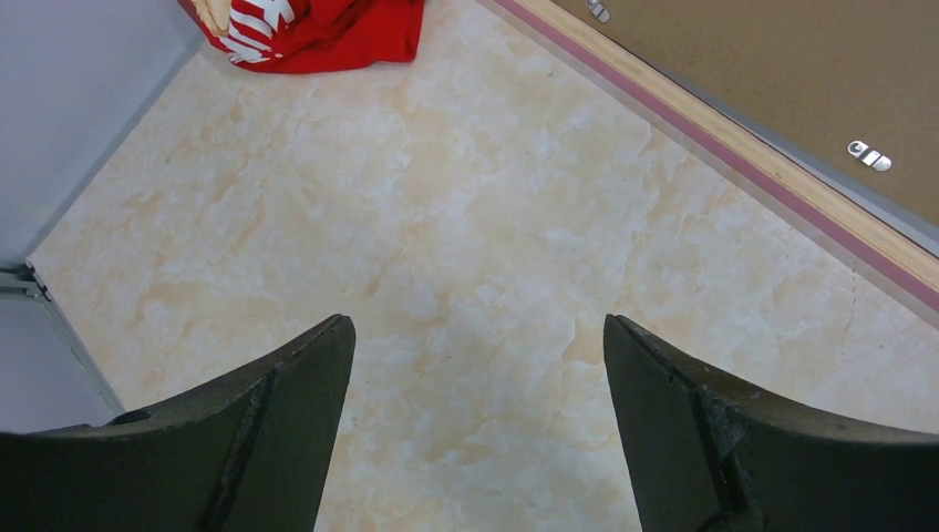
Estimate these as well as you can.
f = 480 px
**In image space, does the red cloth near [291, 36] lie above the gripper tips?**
yes

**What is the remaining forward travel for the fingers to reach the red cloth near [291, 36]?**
12.4 inches

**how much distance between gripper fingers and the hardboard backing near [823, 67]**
12.5 inches

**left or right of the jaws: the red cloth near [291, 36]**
left

